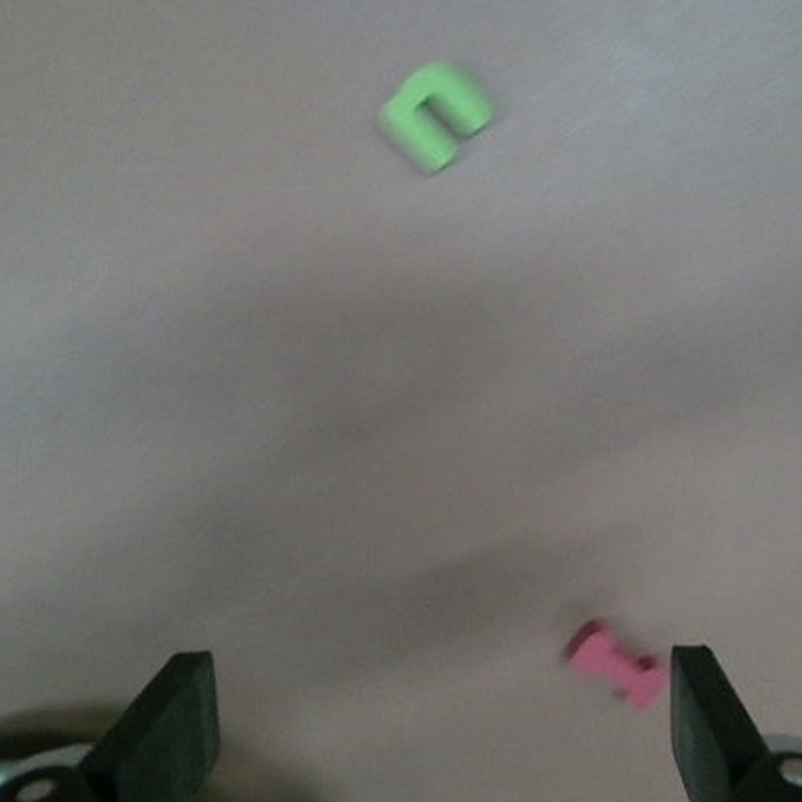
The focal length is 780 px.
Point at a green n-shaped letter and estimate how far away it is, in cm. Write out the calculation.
Pixel: (437, 94)
Endpoints: (405, 84), (454, 133)
Apparent span = sqrt((454 - 405)^2 + (133 - 84)^2) = 69 px
Actual span: about 2.0 cm
Distance from the camera = focal length * actual span / apparent span = 780 * 2.0 / 69 = 22.6 cm
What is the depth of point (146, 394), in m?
0.242
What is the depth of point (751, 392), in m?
0.243
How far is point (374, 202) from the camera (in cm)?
23.0
